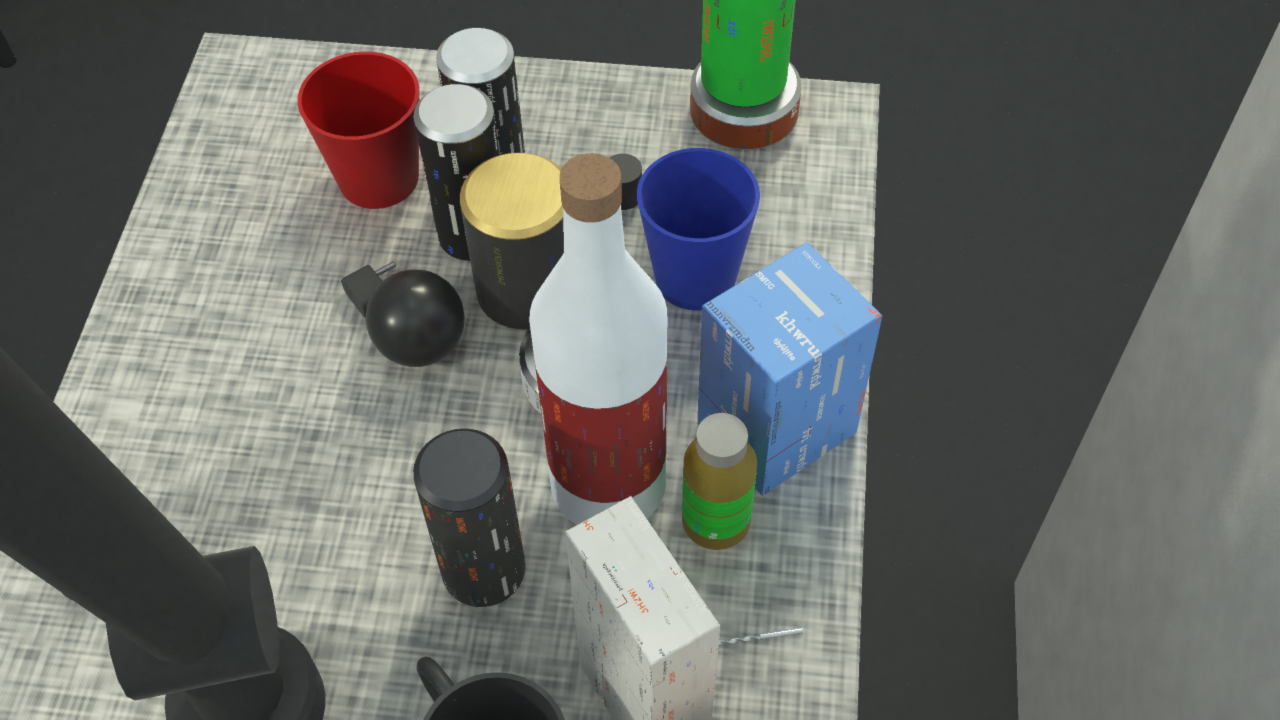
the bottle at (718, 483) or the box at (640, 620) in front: box
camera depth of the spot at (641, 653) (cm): 69.6
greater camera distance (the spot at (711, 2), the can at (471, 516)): spot at (711, 2)
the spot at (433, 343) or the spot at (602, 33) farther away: spot at (602, 33)
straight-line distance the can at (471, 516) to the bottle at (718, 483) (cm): 15.2
